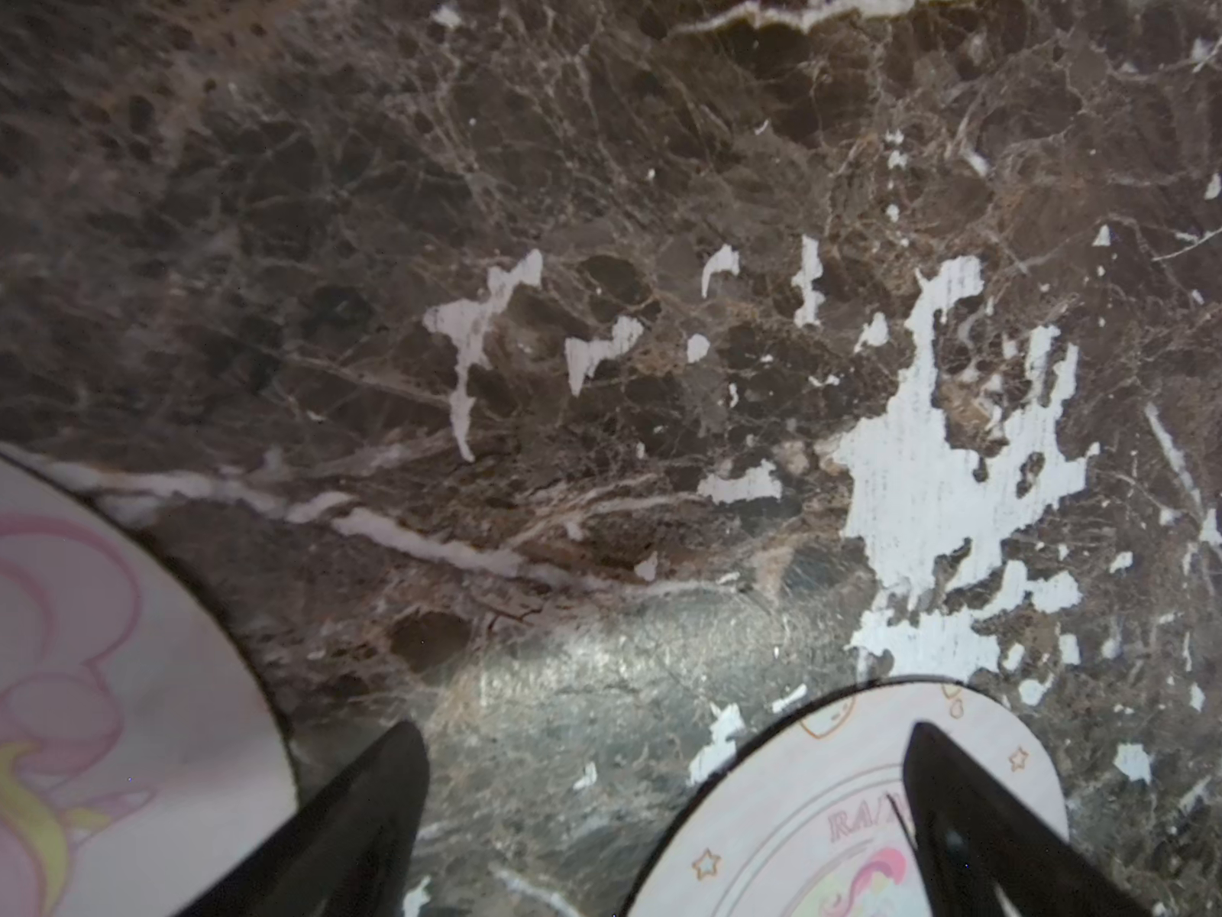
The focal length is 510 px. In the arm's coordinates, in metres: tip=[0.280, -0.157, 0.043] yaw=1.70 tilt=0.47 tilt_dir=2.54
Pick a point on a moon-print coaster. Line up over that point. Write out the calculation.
Moon-print coaster: at (793, 845)
Going straight down, the gripper lands at: (619, 654)
Error right in the image: about 0.052 m
Error up in the image: about -0.065 m
Image right, in the arm's axes = (cos(yaw), sin(yaw)) = (cos(1.70), sin(1.70)) = (-0.129, 0.992)
Image up, in the arm's axes = (-sin(yaw), cos(yaw)) = (-0.992, -0.129)
Move = error right * image right + error up * image up = 0.052 * (-0.129, 0.992) + (-0.065) * (-0.992, -0.129) = (0.058, 0.060) m
Target = tip + move = (0.280, -0.157) + (0.058, 0.060) = (0.338, -0.097) m
Distance to move = sqrt(0.058^2 + 0.060^2) = 0.083 m
Lined up already (within 0.02 m)? 0.083 >= 0.02, so no
